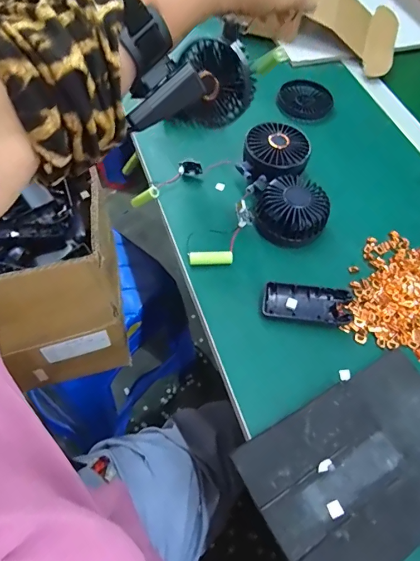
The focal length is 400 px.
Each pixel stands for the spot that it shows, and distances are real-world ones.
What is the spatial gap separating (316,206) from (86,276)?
0.27 m

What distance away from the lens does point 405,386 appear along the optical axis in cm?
41.1

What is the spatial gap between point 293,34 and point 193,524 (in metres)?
0.79

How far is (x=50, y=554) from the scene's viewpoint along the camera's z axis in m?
0.18

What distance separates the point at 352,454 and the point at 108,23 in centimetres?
39.0

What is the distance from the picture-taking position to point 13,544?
16.9cm

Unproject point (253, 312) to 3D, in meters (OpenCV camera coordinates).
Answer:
(0.052, 0.038, 0.476)

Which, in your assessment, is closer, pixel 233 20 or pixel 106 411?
pixel 233 20

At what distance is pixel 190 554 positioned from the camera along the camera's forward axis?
0.52 metres

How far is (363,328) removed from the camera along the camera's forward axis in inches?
17.26

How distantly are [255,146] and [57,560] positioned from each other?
1.544 ft

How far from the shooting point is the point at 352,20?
2.330 feet

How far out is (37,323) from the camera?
44.2cm

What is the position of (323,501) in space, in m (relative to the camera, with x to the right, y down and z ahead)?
(0.096, 0.187, 0.340)

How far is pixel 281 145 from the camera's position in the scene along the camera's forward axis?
52.1 cm

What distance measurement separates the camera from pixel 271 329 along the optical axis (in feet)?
1.54

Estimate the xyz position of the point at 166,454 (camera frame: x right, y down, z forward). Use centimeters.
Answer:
(-6.1, 24.0, 55.6)

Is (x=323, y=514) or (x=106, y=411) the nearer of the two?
(x=323, y=514)

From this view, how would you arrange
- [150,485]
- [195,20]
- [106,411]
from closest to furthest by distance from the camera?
[195,20]
[150,485]
[106,411]

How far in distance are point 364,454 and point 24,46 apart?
1.334 feet

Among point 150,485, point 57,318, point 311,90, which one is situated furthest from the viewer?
point 311,90

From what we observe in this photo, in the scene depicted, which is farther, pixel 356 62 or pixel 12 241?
pixel 356 62

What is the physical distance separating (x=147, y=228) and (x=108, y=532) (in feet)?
4.12
